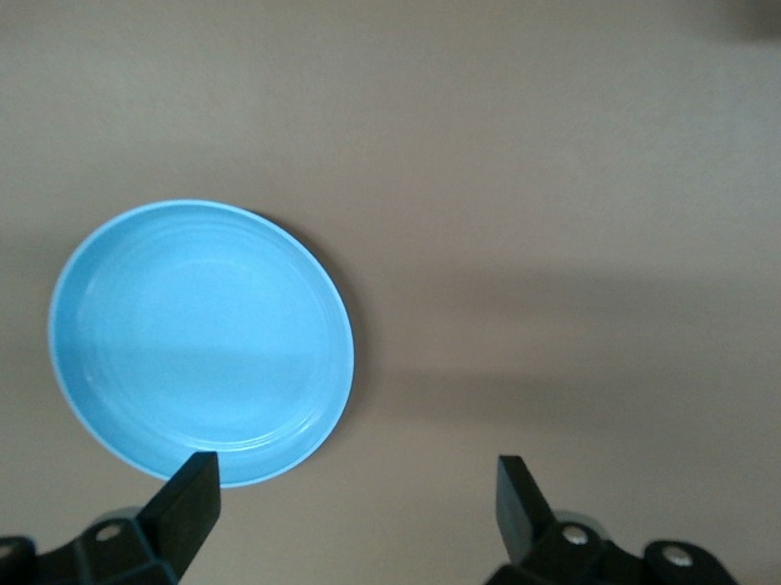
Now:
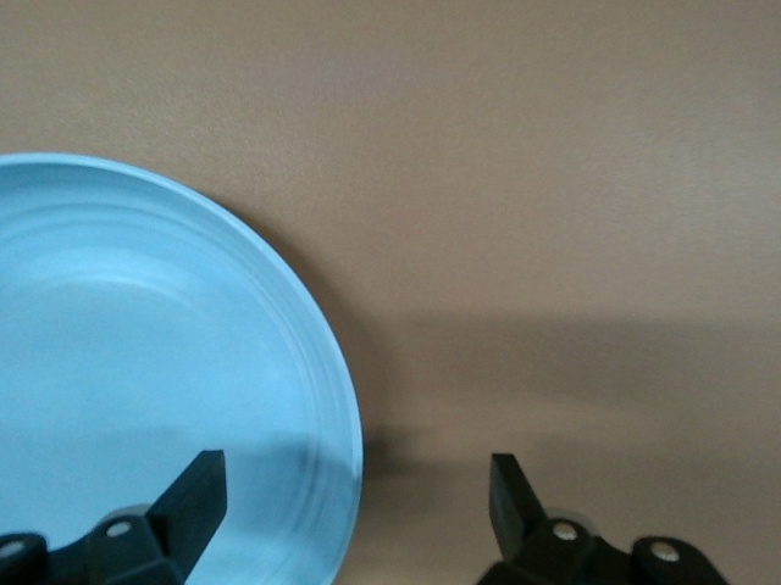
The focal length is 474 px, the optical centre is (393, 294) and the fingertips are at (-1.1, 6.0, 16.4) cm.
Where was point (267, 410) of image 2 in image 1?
[303, 337]
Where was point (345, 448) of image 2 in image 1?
[345, 358]
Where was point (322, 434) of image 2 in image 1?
[333, 351]
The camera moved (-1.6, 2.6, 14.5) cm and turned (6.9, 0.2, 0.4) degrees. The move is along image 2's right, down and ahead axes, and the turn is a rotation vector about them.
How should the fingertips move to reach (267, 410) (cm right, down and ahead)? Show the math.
Same point in image 1: (303, 337)
Lens distortion: small
Corrected for the turn = (303, 337) rotated by (-6.9, -0.2, -0.4) degrees = (300, 396)
Parallax in x = 300 - 267 = 33 px
Pixels from centre = 300 - 393 = -93 px
Depth = (focal length * move right - pixels from centre * move ahead) / parallax = (474 * (-1.6) - (-93) * 14.5) / 33 = (-758.4 - (-1348.5)) / 33 = 590.1 / 33 = 17.9 cm
Right of the camera = (x - centre x) * depth / focal length = (267 - 393) * 17.9 / 474 = -4.8 cm
Down from the camera = (y - centre y) * depth / focal length = (410 - 294) * 17.9 / 474 = 4.4 cm
Offset = (right, down, depth) - fingertips = (-4.8, 4.4, 17.9) - (-1.1, 6.0, 16.4) = (-3.7, -1.6, 1.5) cm
If I closed now, would that point be between the fingertips? no
